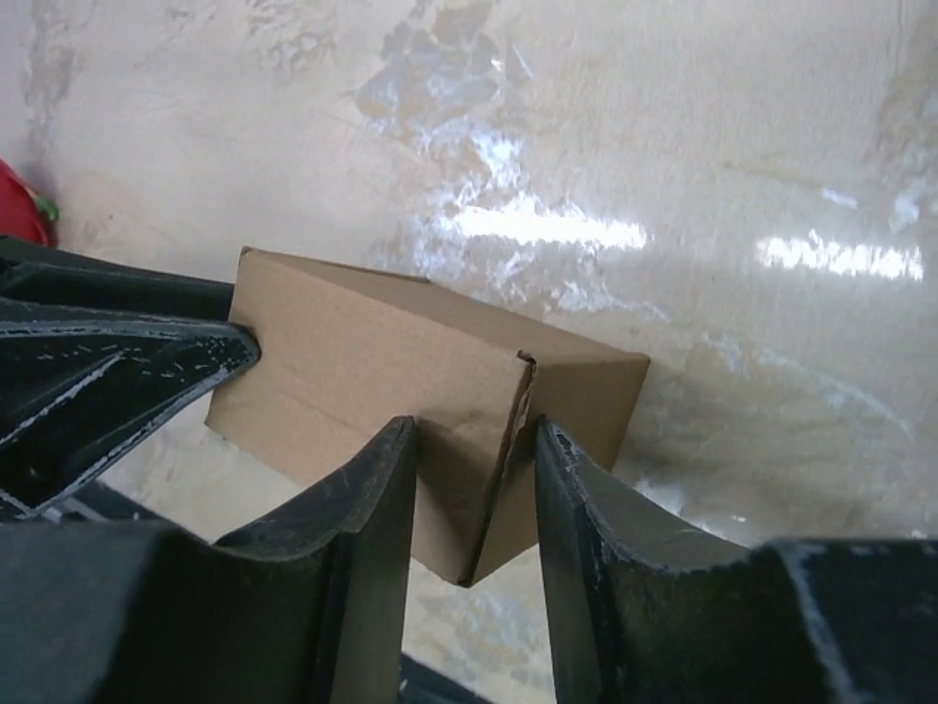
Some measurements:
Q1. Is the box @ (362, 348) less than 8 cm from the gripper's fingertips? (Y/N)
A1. Y

